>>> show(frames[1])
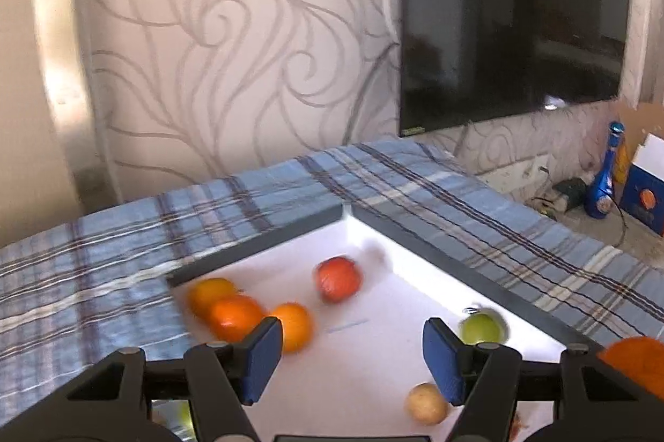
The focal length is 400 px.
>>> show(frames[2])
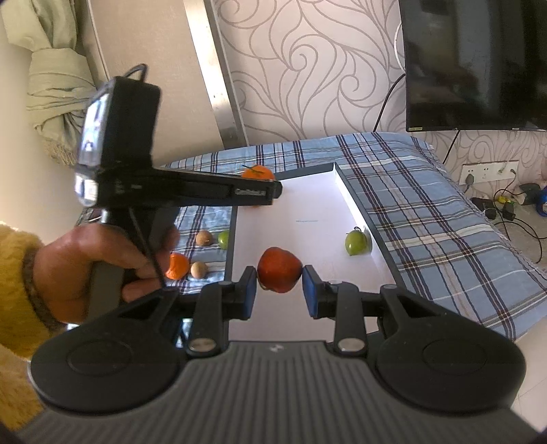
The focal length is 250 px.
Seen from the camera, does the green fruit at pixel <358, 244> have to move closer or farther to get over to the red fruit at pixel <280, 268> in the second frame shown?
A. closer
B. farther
A
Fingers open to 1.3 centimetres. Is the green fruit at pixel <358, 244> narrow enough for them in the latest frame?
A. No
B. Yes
A
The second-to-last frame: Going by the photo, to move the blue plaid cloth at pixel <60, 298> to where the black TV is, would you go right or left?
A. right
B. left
A
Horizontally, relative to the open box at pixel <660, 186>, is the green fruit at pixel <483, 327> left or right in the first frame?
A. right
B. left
B
